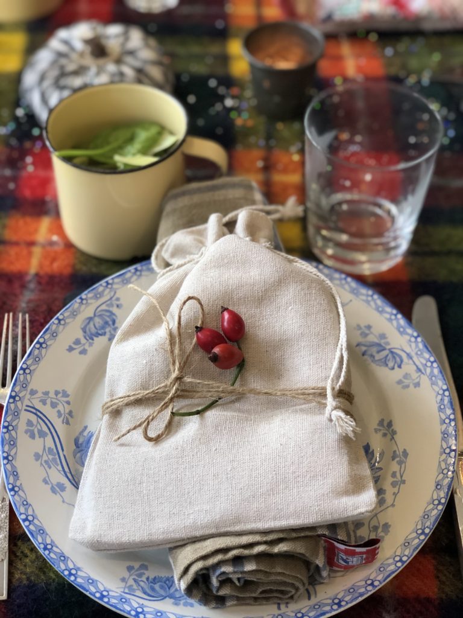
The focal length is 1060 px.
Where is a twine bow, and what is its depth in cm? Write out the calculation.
Pixel: (213, 387)
Endpoints: (105, 402), (352, 402)
Apparent size = 352 - 105 = 247 px
Actual size: about 12.8 cm
Distance = focal length * actual size / apparent size = 1060 * 12.8 / 247 = 54.9 cm
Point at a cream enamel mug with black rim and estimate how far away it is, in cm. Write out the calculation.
Pixel: (125, 192)
Endpoints: (102, 258), (134, 83)
Apparent size = sqrt((134 - 102)^2 + (258 - 83)^2) = 178 px
Actual size: about 11.4 cm
Distance = focal length * actual size / apparent size = 1060 * 11.4 / 178 = 67.9 cm
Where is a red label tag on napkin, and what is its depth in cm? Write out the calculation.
Pixel: (350, 553)
Endpoints: (327, 553), (378, 551)
Apparent size = sqrt((378 - 327)^2 + (553 - 551)^2) = 51 px
Actual size: about 2.5 cm
Distance = focal length * actual size / apparent size = 1060 * 2.5 / 51 = 52.0 cm
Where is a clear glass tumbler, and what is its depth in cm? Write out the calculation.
Pixel: (367, 172)
Endpoints: (352, 273), (380, 81)
Apparent size = sqrt((380 - 352)^2 + (273 - 81)^2) = 194 px
Actual size: about 13.4 cm
Distance = focal length * actual size / apparent size = 1060 * 13.4 / 194 = 73.2 cm
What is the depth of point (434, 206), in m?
0.747
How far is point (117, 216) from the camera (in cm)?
66.5
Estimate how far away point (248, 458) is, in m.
0.532
